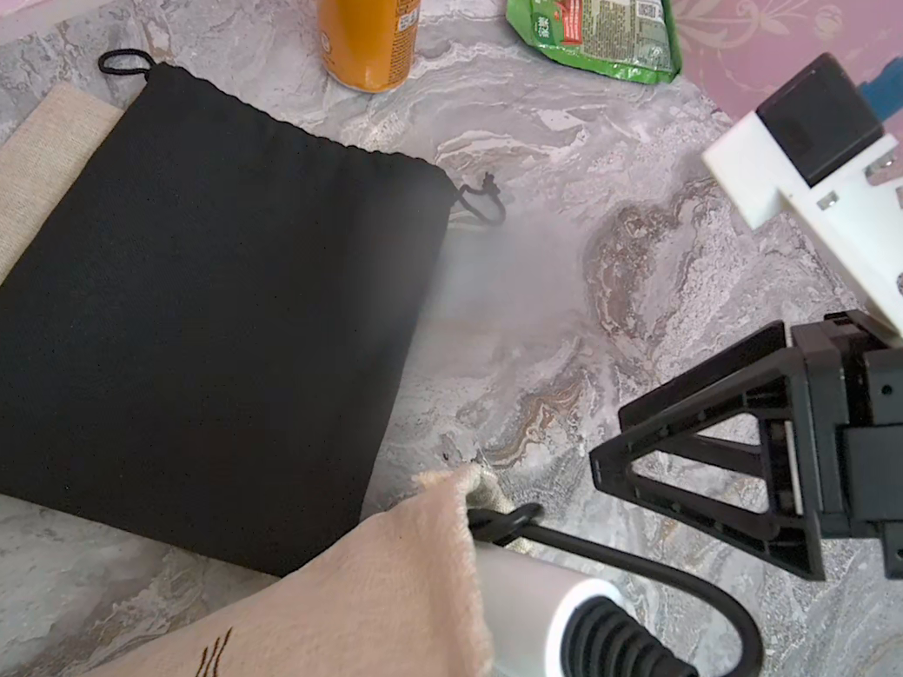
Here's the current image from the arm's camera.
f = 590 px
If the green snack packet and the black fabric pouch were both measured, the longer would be the black fabric pouch.
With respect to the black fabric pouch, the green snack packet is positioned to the right in the frame.
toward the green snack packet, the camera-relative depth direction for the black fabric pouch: farther
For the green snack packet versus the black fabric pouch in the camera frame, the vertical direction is up.
